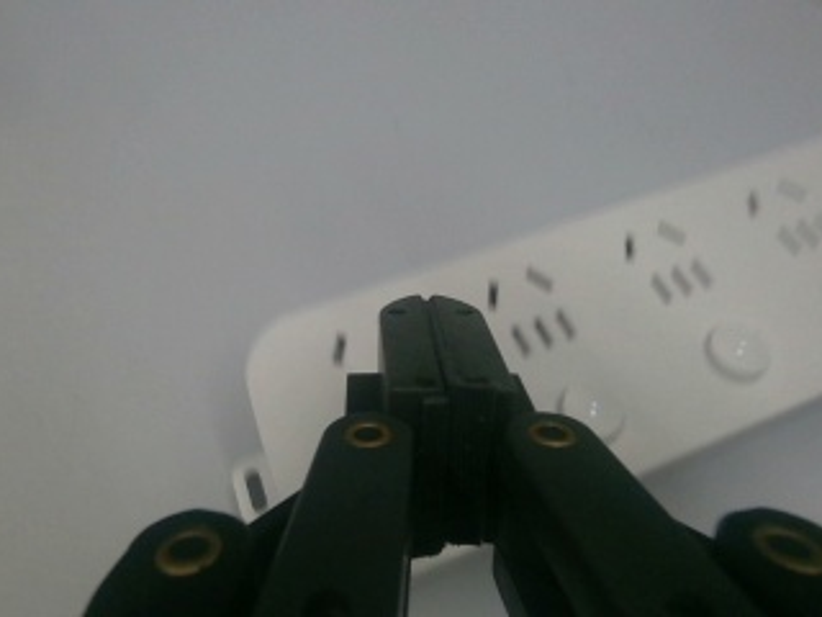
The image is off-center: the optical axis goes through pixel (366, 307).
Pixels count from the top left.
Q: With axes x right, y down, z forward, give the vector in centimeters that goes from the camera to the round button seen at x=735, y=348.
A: [9.1, 1.0, 13.7]
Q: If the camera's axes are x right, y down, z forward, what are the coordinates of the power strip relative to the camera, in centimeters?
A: [8.5, 0.0, 14.3]
